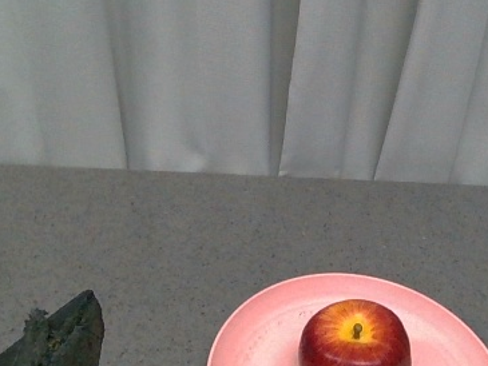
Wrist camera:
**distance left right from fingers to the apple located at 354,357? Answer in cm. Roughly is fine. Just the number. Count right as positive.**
5

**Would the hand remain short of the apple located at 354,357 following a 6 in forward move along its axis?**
yes

